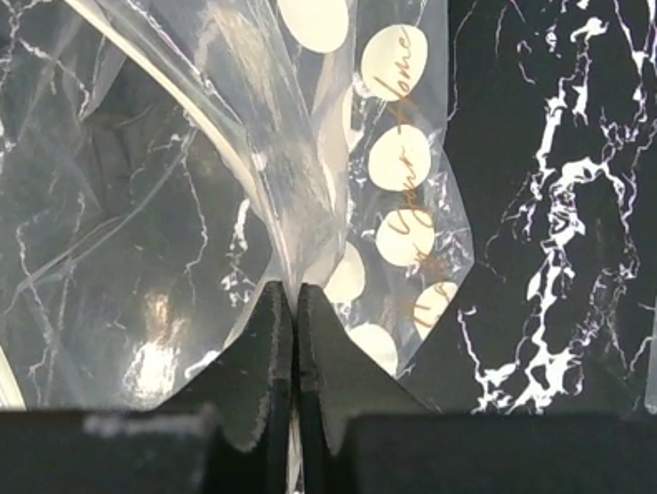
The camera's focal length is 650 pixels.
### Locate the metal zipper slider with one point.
Not in the image.

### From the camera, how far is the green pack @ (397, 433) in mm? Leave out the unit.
No green pack visible.

### Locate the dotted zip-top bag and estimate the distance from the camera (mm).
(97, 142), 293 mm

### What's the camera depth reading for the spot at pixel (607, 301) in mm? Leave out the unit.
388

### Determine the distance from the spot at pixel (57, 222) to the spot at pixel (54, 123). Report lengths in mm. Leave out the unit.
45

